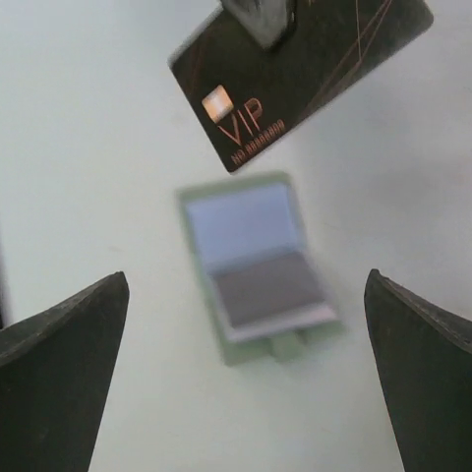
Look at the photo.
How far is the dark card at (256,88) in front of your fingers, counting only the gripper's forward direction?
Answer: ~5.2 cm
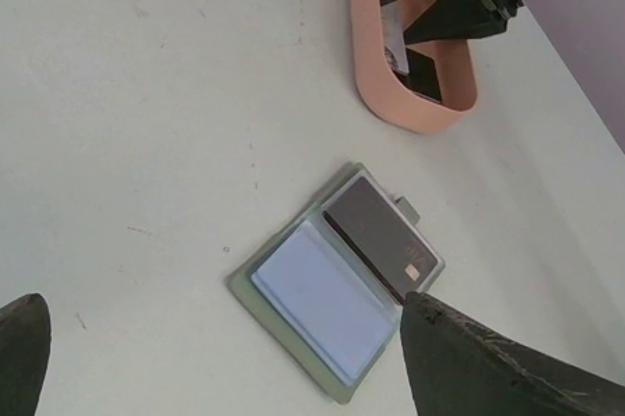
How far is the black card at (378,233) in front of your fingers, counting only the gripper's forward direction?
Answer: ~19.2 cm
